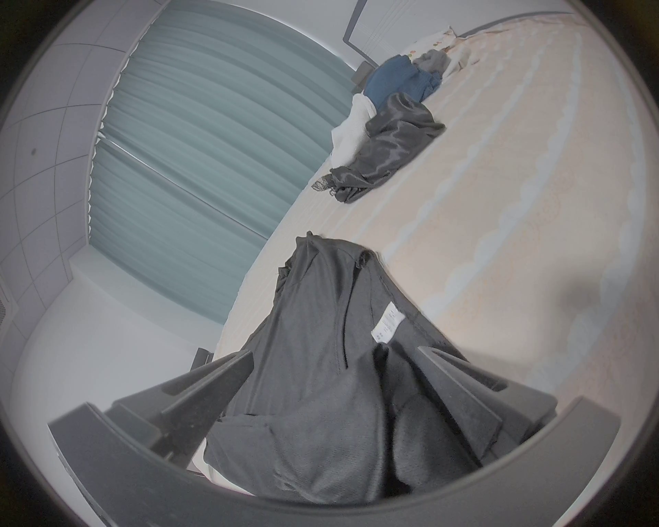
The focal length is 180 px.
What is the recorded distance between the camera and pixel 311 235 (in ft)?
1.117

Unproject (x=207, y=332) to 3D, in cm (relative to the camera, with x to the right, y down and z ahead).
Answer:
(-171.3, 97.3, 211.8)

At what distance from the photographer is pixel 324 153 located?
1371 mm

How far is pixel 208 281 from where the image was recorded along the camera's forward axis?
1897mm

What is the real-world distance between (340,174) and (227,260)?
187.0 cm

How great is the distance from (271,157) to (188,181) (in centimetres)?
81.6

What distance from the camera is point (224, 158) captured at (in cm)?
124.1

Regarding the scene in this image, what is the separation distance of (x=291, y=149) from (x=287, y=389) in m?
1.599

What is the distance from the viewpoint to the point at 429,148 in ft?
0.644

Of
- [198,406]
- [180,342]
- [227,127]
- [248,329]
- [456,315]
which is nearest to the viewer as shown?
[198,406]

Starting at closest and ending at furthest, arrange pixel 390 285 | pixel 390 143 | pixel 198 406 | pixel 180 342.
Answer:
pixel 198 406
pixel 390 285
pixel 390 143
pixel 180 342

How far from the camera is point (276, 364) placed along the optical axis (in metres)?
0.244

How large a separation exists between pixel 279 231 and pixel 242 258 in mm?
1063

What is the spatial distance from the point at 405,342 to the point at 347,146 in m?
0.343

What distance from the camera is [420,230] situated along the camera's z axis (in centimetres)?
15.4

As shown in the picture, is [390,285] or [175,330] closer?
[390,285]

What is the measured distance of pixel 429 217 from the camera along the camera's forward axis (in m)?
0.152

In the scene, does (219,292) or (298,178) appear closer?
(298,178)

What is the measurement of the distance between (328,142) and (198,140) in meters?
1.126

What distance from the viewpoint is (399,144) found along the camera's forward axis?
0.701 ft

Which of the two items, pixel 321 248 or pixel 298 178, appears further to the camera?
pixel 298 178

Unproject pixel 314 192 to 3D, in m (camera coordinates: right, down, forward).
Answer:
(-0.063, -0.299, 0.719)

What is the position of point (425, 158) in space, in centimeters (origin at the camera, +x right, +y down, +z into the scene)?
(12.6, -13.8, 19.5)
